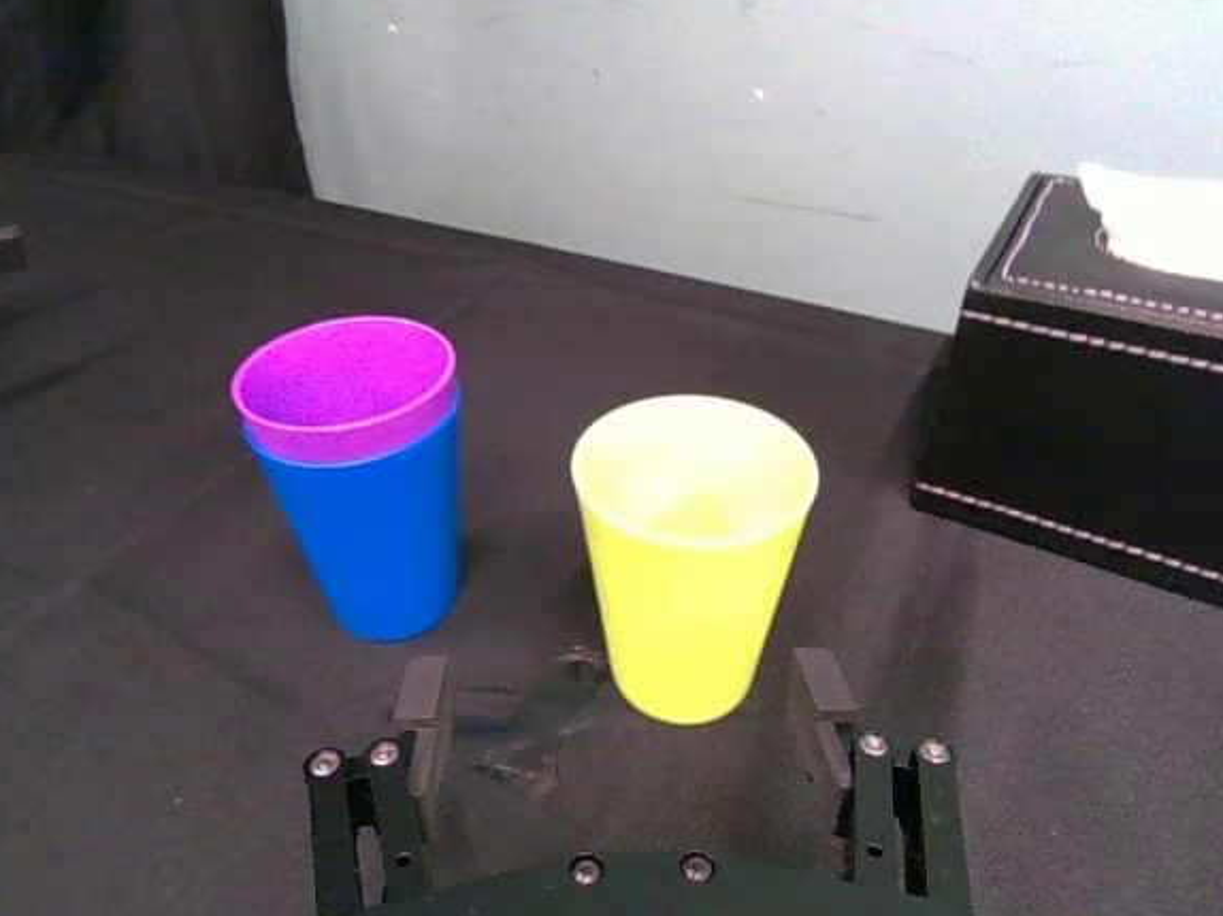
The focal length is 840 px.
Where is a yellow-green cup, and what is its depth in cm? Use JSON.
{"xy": [691, 552], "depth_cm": 19.6}
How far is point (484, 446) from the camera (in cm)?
37.0
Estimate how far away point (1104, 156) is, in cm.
57.0
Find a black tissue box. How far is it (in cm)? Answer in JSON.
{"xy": [1113, 399], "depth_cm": 26.3}
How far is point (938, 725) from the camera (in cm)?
24.6
